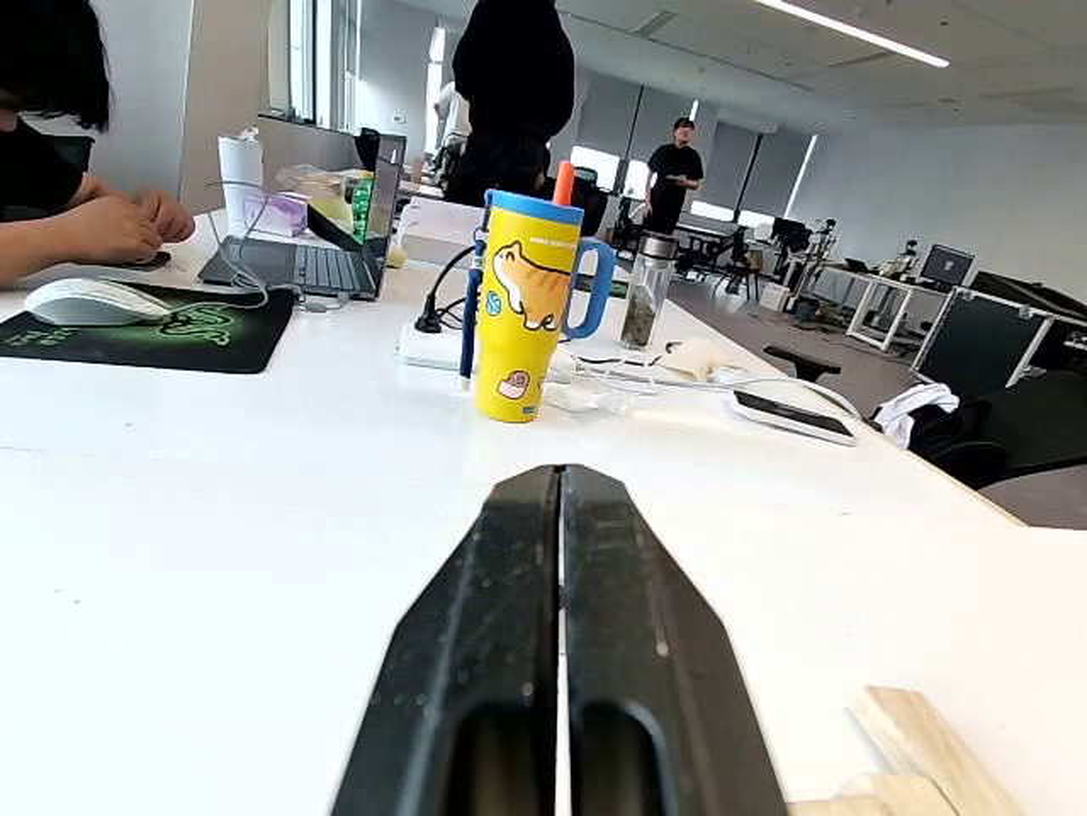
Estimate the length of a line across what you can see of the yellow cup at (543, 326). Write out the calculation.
Physical size ≈ 17.0 cm
Edges: (537, 411), (553, 204)
Apparent size = √((553 − 537)² + (411 − 204)²) = 208 px
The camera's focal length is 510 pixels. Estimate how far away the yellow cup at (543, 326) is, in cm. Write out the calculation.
Distance from the camera = focal length × physical size ÷ apparent size = 510 × 17.0 ÷ 208 = 41.7 cm
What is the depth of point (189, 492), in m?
0.301
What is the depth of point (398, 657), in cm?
5.8
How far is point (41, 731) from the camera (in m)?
0.178
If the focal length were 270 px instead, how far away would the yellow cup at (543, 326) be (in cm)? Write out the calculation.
Distance from the camera = focal length × physical size ÷ apparent size = 270 × 17.0 ÷ 208 = 22.1 cm
